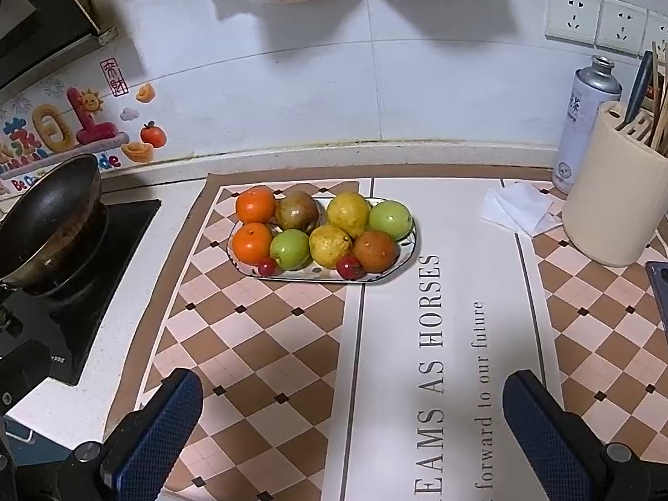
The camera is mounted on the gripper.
So how far is the cream utensil holder seen at <623, 195> from the brownish fruit seen at <297, 211>? Answer: 0.453 meters.
In the real world, how wide is the reddish-orange fruit seen at <374, 250>? Answer: 0.052 meters.
Which object lies further away from the lens, the wok or the oval plate? Answer: The wok.
What's the z-distance of the brownish fruit seen at <297, 211> from the camera? Answer: 0.525 meters.
